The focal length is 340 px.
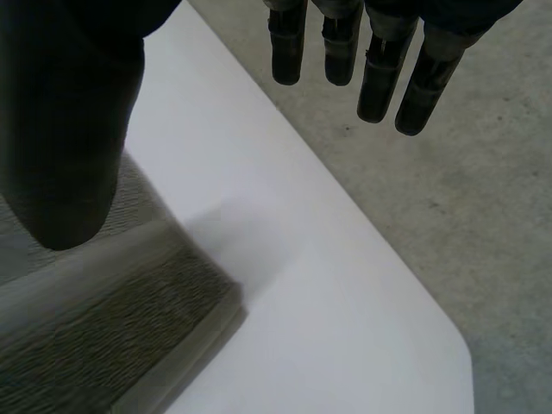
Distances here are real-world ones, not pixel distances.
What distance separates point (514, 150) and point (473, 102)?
0.096 m

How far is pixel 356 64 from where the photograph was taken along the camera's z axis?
0.586 meters

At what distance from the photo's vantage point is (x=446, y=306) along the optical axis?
24.36 inches

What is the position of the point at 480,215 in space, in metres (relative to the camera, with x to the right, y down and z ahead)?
(0.343, 0.018, 0.556)

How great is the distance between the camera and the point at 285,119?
2.166 ft

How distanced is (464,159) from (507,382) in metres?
0.409

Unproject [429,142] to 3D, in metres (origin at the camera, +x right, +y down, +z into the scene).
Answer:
(0.261, -0.103, 0.565)

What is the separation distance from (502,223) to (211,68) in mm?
547

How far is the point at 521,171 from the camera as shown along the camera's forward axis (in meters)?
0.515

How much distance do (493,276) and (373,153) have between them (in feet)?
0.957

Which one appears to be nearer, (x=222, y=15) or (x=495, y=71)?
(x=495, y=71)

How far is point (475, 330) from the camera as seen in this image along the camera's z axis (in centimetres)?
60.5

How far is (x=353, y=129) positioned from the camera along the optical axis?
61.7 centimetres

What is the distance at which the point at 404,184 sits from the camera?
0.600 m

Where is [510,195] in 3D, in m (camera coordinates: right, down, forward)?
(0.373, -0.014, 0.530)

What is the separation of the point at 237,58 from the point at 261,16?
0.294 feet

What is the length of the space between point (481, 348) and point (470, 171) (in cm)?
32.4

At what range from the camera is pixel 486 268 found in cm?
57.2

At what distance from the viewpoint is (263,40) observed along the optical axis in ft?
2.141
